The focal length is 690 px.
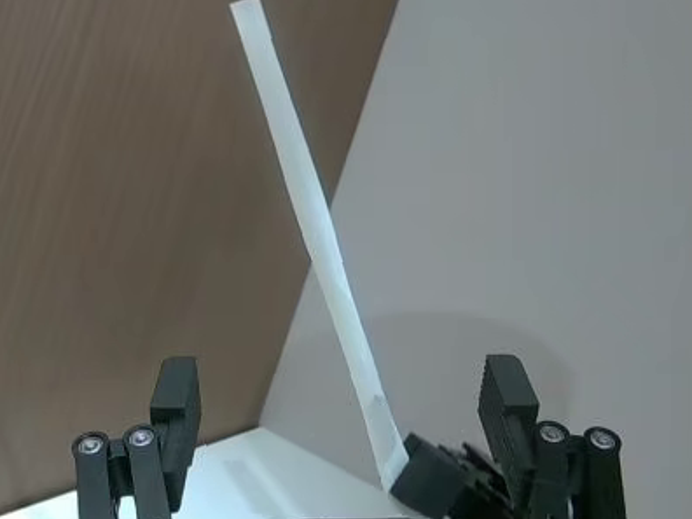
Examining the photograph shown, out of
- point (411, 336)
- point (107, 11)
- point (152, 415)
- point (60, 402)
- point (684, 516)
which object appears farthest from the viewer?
point (411, 336)

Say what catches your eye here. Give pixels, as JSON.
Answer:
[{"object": "straw", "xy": [310, 236]}]

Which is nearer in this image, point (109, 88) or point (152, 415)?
point (152, 415)

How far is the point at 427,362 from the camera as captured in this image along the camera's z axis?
0.795 metres

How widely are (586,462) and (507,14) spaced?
67.9cm

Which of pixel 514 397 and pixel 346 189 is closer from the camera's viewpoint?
pixel 514 397

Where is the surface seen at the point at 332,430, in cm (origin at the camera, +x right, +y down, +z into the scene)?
(-1.7, 20.7, 83.9)

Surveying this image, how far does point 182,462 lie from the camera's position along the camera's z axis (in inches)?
6.42

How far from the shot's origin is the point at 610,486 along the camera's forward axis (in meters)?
0.156

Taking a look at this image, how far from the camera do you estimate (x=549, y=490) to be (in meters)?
0.155

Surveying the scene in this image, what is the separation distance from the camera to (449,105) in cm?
77.9

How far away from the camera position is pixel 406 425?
2.643 ft

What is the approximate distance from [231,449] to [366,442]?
15.9 cm

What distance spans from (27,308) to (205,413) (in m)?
0.315

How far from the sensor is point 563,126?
2.392 ft

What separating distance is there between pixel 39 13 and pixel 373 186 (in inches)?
18.68

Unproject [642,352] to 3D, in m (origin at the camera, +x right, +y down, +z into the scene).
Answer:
(0.294, 0.092, 0.698)

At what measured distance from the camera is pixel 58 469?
1.873 ft
